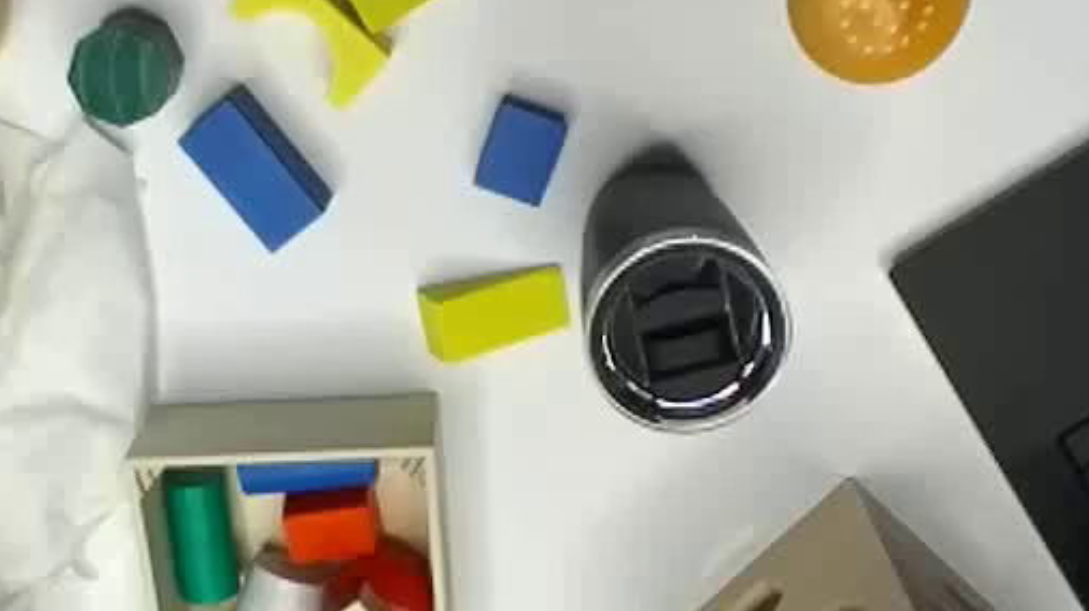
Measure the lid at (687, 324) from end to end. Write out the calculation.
Actual span ≈ 7.2 cm
Edge pixels: (687, 229), (687, 429)
Span in the image = 429 - 229 = 200 px
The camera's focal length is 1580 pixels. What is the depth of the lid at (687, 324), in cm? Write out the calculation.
Distance from the camera = focal length · actual span / span in the image = 1580 · 7.2 / 200 = 56.9 cm
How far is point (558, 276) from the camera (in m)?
0.678
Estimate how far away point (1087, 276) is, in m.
0.666
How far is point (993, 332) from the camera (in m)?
0.678
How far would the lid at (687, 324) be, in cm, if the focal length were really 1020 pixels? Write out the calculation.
Distance from the camera = focal length · actual span / span in the image = 1020 · 7.2 / 200 = 36.7 cm
